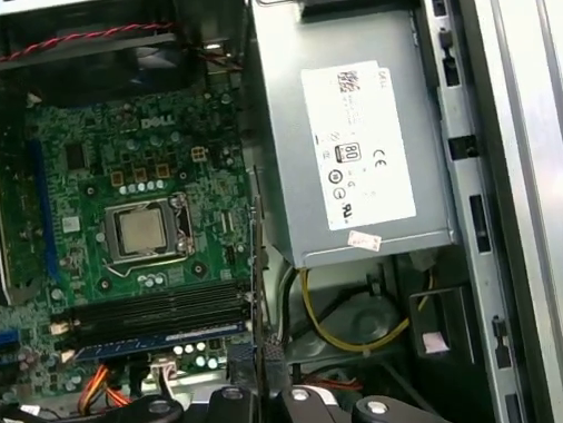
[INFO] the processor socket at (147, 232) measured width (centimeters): 6.6
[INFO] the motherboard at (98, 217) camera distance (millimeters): 349
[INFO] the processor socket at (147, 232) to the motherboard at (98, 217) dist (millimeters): 42
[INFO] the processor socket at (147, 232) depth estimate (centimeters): 34.4
